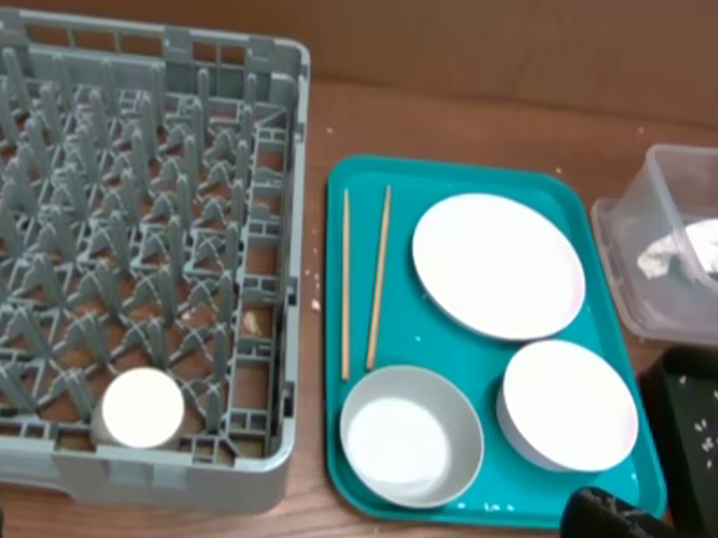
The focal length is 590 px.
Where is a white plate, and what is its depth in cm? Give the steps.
Position in the image: (495, 257)
Edges: (415, 234), (582, 301)
Apparent size = sqrt((582 - 415)^2 + (301 - 234)^2) = 180 px
Physical size ≈ 18.6 cm
Distance from the camera = focal length * physical size / apparent size = 590 * 18.6 / 180 = 61.0 cm
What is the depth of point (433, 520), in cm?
49.4
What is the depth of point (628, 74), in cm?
75.4
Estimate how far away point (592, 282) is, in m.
0.639
